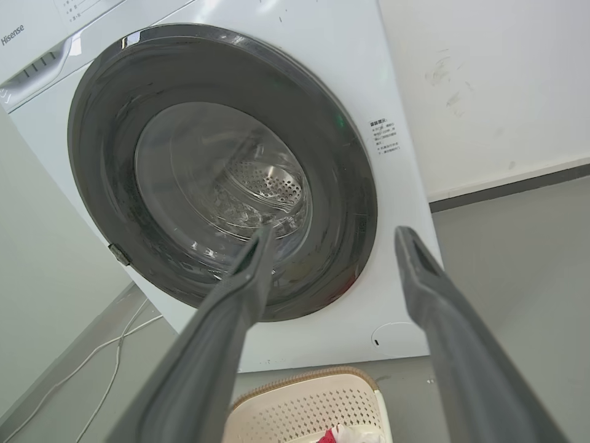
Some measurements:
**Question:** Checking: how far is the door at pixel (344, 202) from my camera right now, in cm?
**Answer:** 41.8 cm.

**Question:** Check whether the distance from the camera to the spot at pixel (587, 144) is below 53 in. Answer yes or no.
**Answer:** Yes.

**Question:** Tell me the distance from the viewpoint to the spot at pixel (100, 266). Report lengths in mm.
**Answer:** 1377 mm.

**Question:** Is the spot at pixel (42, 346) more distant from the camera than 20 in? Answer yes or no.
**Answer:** Yes.

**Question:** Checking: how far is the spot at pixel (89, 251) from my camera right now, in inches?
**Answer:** 53.1 in.

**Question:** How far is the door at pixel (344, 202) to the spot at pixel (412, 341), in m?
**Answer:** 0.354 m.

